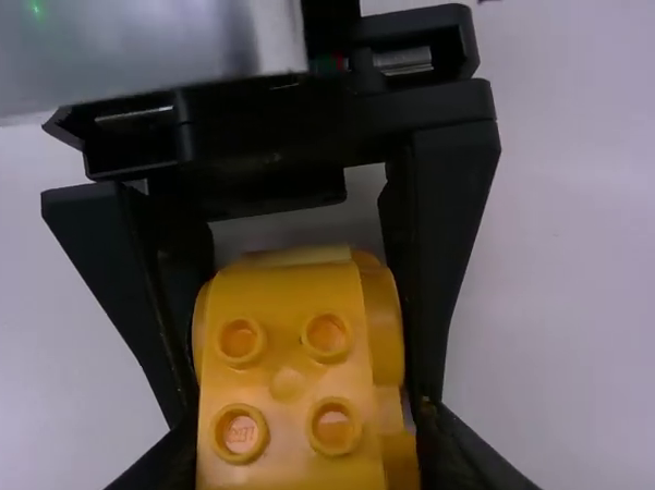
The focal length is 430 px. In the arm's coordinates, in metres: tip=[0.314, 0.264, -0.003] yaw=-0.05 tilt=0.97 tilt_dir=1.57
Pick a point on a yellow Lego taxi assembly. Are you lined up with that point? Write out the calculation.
Yellow Lego taxi assembly: at (286, 413)
Going straight down, the gripper lands at: (320, 422)
Gap right in the picture ≈ -0.005 m
Gap up in the picture ≈ -0.001 m
Picture right, in the arm's axes = (cos(yaw), sin(yaw)) = (cos(-0.05), sin(-0.05)) = (0.999, -0.050)
Picture up, in the arm's axes = (-sin(yaw), cos(yaw)) = (0.050, 0.999)
Move = gap right * picture right + gap up * picture up = -0.005 * (0.999, -0.050) + (-0.001) * (0.050, 0.999) = (-0.005, -0.001) m
New position = tip + move = (0.314, 0.264) + (-0.005, -0.001) = (0.309, 0.263) m
Distance to move = sqrt((-0.005)^2 + (-0.001)^2) = 0.005 m
Lined up (within 0.02 m)? 0.005 < 0.02, so yes
